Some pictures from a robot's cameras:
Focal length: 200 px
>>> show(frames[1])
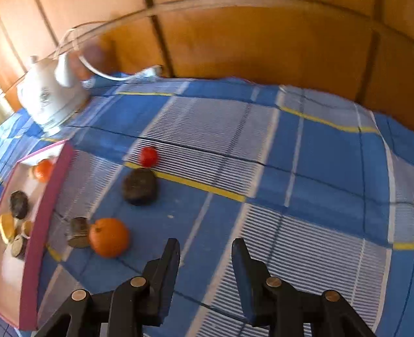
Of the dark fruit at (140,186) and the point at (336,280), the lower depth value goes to the point at (336,280).
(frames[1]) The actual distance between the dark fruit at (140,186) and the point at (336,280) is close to 21.5 centimetres.
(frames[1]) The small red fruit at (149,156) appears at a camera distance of 23.1 centimetres.
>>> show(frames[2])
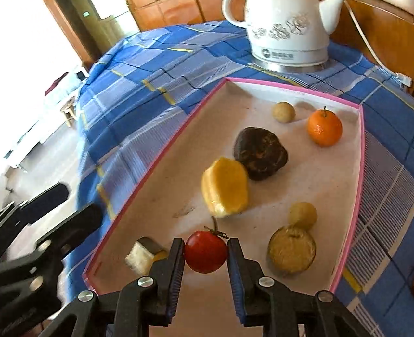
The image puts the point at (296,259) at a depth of 11.3 centimetres.
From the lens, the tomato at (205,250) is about 10.5 centimetres away.
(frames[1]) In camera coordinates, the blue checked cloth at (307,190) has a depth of 18.9 centimetres.
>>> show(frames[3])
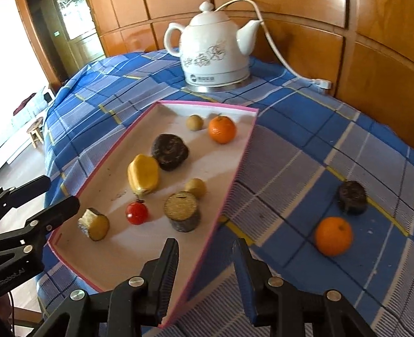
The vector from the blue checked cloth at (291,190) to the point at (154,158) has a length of 17.6 centimetres.
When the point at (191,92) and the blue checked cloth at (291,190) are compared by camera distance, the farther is the point at (191,92).
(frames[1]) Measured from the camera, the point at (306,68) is 28.1 centimetres away.
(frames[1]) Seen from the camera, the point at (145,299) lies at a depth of 6.2 centimetres.
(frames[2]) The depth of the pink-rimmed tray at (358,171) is 14.1 centimetres.
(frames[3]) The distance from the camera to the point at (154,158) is 25.4 centimetres.
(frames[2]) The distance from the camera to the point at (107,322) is 5.6 centimetres.
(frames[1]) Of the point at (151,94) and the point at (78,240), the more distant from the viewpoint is the point at (151,94).
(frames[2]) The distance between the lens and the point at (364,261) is 11.7 centimetres.
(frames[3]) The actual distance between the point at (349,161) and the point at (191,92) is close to 33.5 centimetres.
